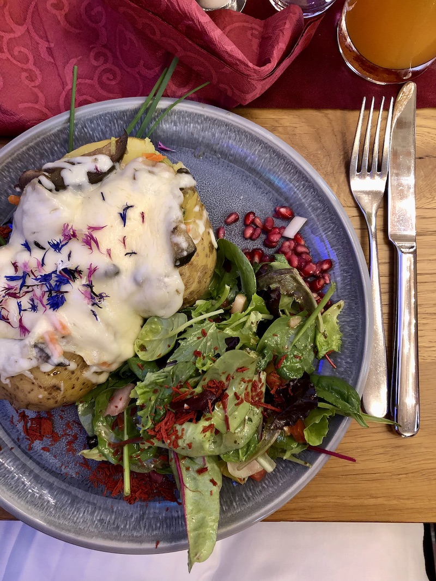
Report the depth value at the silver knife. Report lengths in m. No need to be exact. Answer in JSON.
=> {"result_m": 0.35}
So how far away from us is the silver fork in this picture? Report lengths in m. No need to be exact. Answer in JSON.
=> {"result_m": 0.35}
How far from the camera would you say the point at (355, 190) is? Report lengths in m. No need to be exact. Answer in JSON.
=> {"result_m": 0.36}
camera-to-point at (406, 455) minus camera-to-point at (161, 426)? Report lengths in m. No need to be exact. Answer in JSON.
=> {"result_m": 0.05}
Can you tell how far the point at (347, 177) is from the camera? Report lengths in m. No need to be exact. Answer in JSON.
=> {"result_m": 0.36}
